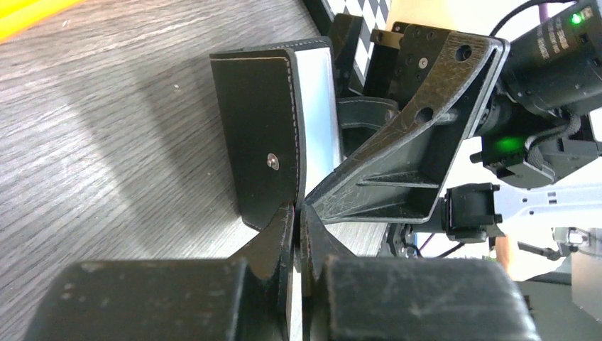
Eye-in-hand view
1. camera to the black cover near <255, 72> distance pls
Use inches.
about 5.7 in
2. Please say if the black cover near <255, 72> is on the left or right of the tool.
left
